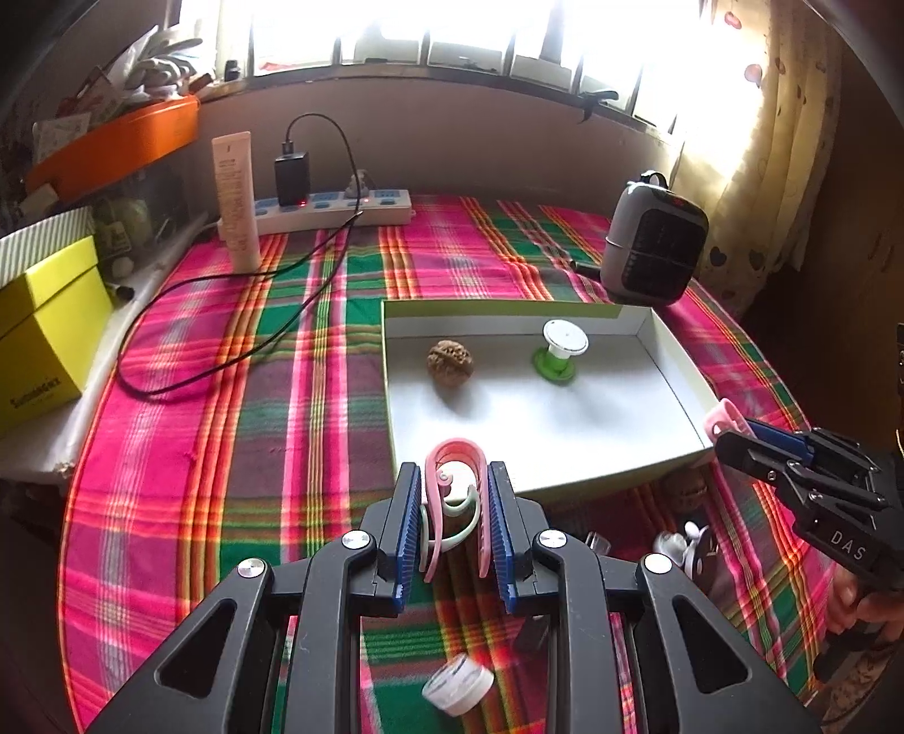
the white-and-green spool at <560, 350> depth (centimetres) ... 23.8
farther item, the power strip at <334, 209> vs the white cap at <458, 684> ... power strip
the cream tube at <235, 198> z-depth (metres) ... 0.245
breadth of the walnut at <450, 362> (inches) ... 1.2
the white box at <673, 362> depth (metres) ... 0.260
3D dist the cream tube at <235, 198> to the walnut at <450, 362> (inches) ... 10.2
